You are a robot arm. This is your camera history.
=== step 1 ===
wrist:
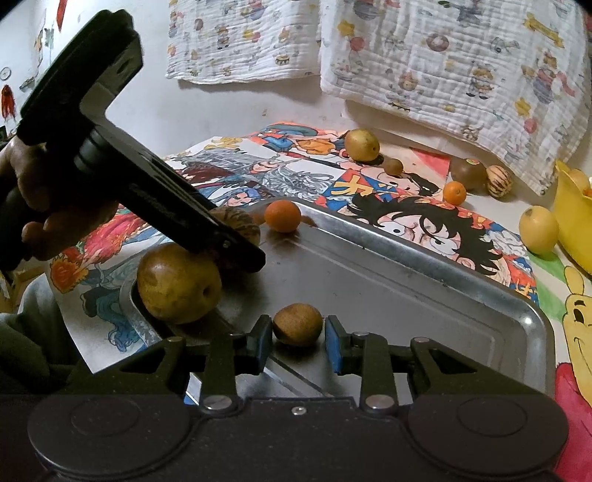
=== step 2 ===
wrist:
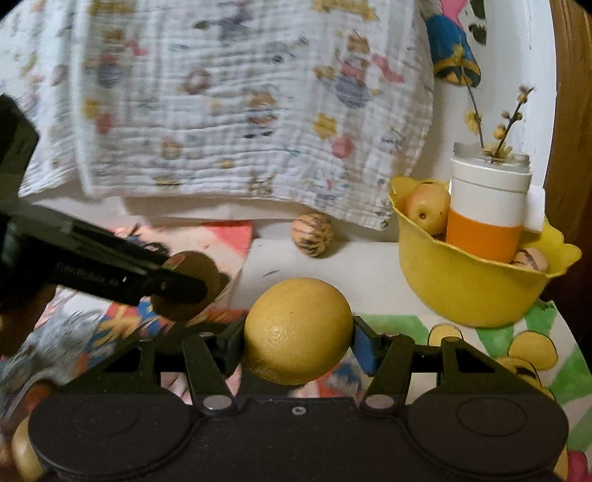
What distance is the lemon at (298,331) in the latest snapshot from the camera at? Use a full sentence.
The depth of the lemon at (298,331) in the latest snapshot is 4.3 in.
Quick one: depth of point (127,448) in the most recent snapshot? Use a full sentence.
The camera sees point (127,448) in the most recent snapshot at a depth of 1.4 in.
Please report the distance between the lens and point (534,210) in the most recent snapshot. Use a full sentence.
Point (534,210) in the most recent snapshot sits 8.4 in from the camera.
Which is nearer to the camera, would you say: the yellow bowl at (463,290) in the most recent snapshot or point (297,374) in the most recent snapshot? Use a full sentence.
Between the yellow bowl at (463,290) in the most recent snapshot and point (297,374) in the most recent snapshot, the one closer to the camera is point (297,374) in the most recent snapshot.
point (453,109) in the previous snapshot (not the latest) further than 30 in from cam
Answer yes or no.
No
